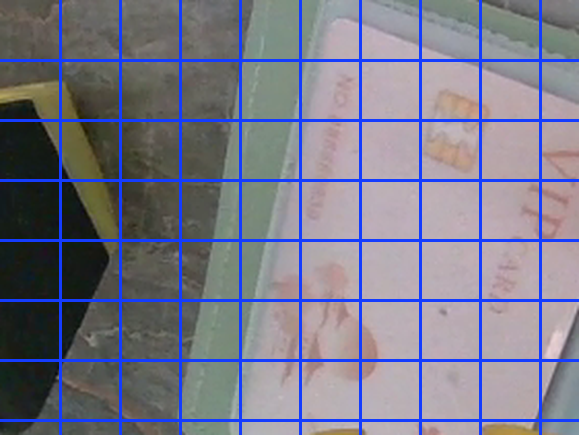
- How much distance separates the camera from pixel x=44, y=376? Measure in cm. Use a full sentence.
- Seen from the camera, pixel x=44, y=376 lies at a depth of 15.5 cm.
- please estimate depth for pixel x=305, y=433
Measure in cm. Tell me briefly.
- The range from the camera to pixel x=305, y=433 is 15.9 cm.
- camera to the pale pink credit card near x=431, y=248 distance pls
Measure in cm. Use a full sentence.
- The z-distance from the camera to the pale pink credit card near x=431, y=248 is 13.3 cm.
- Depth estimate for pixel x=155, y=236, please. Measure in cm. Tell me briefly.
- Pixel x=155, y=236 has a depth from the camera of 18.5 cm.
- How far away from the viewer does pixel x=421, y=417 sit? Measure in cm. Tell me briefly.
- Pixel x=421, y=417 appears at a camera distance of 14.3 cm.
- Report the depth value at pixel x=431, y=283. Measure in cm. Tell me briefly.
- The distance between the lens and pixel x=431, y=283 is 13.5 cm.
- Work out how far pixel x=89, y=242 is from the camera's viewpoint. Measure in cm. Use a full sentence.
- In this image, the depth of pixel x=89, y=242 is roughly 16.3 cm.
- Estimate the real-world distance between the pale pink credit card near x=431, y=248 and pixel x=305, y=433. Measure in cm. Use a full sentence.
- Pixel x=305, y=433 lies at a distance from the pale pink credit card near x=431, y=248 of about 4.9 cm.
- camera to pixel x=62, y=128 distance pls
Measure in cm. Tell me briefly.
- Pixel x=62, y=128 is at a depth of 15.8 cm.
